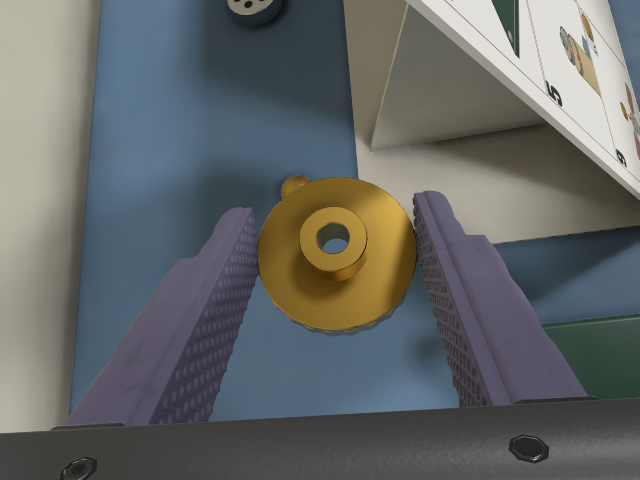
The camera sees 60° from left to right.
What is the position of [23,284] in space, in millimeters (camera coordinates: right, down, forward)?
(-216, 32, 400)

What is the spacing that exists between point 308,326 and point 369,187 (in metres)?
0.06

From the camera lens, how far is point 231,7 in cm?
47.0

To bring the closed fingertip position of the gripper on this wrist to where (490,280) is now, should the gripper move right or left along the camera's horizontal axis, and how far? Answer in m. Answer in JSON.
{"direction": "right", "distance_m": 0.035}

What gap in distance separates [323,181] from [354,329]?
5.8 centimetres

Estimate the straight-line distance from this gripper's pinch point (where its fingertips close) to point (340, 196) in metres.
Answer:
0.01

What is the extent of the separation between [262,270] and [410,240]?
5.6cm

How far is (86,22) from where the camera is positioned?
0.53m

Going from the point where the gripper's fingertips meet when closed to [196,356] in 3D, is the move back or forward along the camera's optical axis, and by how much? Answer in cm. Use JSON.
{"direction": "back", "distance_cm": 8.1}

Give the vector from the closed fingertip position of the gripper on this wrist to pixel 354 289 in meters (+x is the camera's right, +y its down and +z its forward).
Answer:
(0.007, 0.022, -0.011)

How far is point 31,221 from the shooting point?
1.368 feet

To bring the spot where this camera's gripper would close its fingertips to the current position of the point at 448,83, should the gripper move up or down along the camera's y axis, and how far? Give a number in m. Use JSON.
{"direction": "up", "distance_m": 0.091}

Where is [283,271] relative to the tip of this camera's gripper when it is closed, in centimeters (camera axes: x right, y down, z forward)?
(-1.9, 1.6, -0.6)

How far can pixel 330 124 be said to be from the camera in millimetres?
429

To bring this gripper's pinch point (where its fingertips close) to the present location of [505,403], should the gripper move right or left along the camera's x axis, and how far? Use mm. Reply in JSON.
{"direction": "right", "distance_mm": 26}

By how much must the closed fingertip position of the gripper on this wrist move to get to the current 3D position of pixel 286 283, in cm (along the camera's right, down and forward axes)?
(-1.8, 2.0, -0.8)

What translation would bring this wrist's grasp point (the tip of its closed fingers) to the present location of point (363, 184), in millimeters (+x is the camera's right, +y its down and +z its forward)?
(11, -17, 2)

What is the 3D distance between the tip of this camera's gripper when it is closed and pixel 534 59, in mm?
106

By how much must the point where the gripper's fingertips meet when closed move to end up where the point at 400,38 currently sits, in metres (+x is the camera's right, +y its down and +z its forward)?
(0.037, -0.103, 0.084)

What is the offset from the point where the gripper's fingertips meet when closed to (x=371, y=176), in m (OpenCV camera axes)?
(0.032, -0.043, 0.196)
